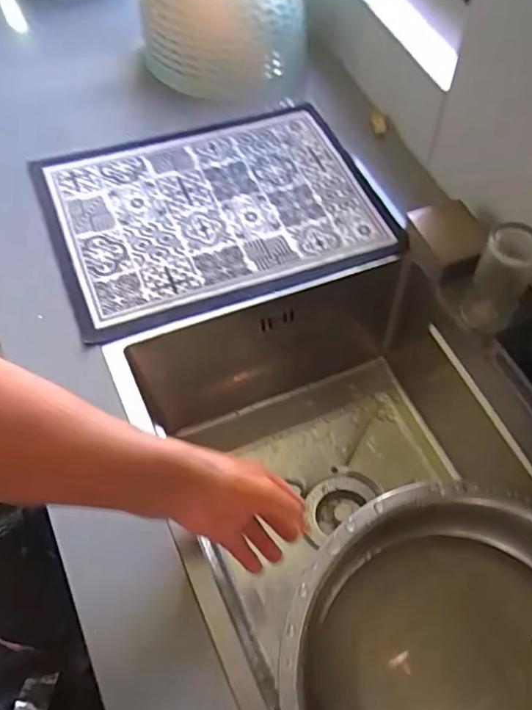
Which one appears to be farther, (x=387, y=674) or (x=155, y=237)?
(x=155, y=237)

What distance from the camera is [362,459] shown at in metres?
0.706

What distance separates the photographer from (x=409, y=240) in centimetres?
64.4

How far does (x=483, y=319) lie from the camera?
0.589 metres

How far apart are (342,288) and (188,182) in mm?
247

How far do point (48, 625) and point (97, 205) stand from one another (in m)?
0.503

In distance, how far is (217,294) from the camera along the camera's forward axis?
622 millimetres

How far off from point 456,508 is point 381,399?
0.924 feet

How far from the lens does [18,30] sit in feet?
7.843

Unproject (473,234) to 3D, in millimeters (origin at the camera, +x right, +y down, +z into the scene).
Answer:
(233, -129, 594)

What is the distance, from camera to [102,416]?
39.6 centimetres

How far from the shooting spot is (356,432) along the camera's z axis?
28.87 inches

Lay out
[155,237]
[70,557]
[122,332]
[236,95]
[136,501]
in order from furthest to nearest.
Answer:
[236,95], [155,237], [122,332], [70,557], [136,501]

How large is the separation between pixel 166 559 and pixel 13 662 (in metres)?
0.278

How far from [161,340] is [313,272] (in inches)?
7.52

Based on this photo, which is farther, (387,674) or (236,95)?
(236,95)

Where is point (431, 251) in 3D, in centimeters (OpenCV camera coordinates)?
(18.8, -11.2, 60.4)

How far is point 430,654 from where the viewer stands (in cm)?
47.1

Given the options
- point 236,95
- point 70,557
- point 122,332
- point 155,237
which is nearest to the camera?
point 70,557

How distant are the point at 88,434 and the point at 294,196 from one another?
0.451m

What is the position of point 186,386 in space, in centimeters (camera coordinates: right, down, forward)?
(-9.6, 4.5, 68.3)

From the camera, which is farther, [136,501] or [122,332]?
[122,332]

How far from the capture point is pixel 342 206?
2.303 ft
